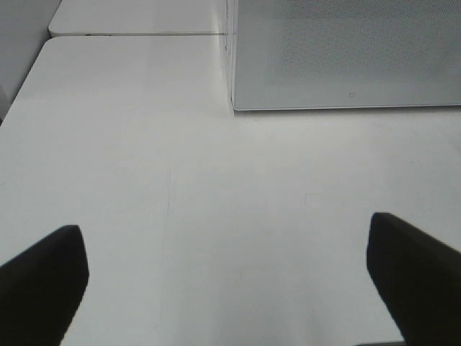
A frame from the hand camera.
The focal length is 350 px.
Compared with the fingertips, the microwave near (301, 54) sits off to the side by 4.0 inches to the right.
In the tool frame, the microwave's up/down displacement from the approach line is 1.3 inches up.
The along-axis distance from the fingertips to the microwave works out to 15.3 inches.
